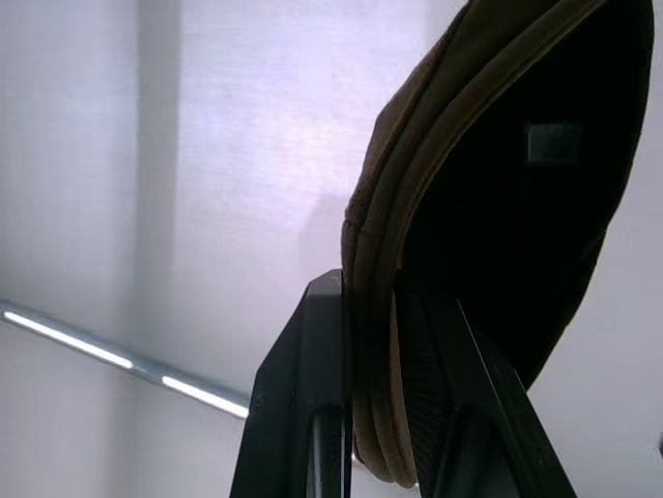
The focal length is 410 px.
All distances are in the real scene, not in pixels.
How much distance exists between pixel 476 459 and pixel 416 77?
0.067 metres

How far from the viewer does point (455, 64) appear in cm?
7.4

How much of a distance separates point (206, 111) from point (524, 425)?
0.686m

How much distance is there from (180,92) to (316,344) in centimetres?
69.8

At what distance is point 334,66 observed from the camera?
0.562 metres

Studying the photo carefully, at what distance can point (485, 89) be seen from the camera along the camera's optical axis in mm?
75

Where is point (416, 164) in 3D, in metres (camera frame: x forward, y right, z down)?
(0.077, 0.016, -0.017)

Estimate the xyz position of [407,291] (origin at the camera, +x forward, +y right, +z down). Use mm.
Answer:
(86, 16, 8)

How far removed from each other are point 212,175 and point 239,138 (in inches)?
3.33

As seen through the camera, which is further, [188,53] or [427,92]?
[188,53]

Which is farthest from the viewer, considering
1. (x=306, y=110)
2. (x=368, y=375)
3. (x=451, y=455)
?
(x=306, y=110)

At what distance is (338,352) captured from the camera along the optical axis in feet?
0.221

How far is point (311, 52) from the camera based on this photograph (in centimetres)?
56.7

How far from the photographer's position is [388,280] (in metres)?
0.083

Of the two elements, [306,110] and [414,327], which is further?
[306,110]

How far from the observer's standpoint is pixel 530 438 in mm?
60

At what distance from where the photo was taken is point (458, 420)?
0.062m
